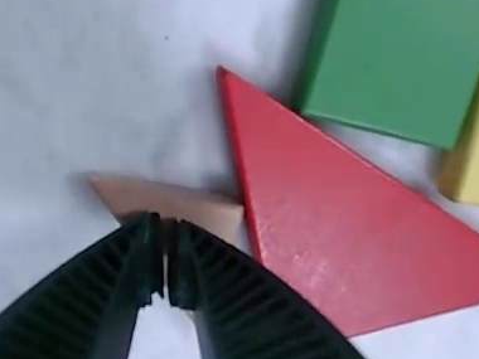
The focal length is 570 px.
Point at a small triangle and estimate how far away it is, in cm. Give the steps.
Location: (167, 204)
Opposite edges: (94, 192), (241, 221)
Size in the image = sqrt((241 - 94)**2 + (221 - 192)**2) = 150 px
True size ~ 3.3 cm
Distance from the camera = focal length * true size / size in the image = 570 * 3.3 / 150 = 12.5 cm
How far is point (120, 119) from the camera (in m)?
0.124
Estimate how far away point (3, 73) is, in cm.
12.0
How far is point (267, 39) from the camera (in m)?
0.123
